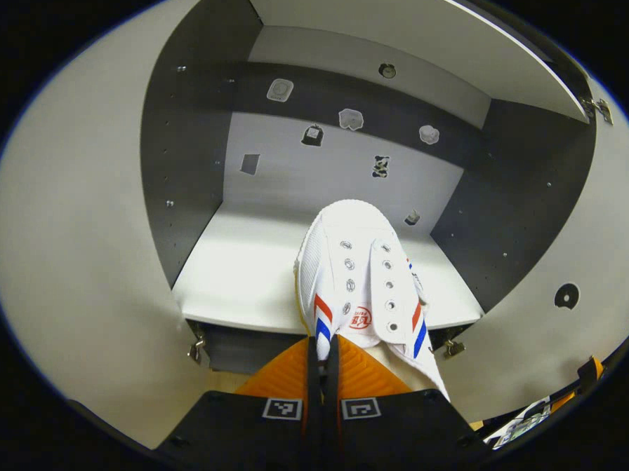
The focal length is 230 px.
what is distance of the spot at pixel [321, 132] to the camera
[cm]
roughly 32.8 cm
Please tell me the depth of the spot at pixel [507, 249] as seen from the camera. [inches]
roughly 11.4 in
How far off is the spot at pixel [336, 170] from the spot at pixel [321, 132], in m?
roughly 0.085 m
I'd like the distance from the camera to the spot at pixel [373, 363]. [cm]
roughly 9.5 cm
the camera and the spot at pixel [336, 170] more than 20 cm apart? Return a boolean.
true
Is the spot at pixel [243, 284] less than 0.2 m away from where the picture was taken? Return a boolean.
false
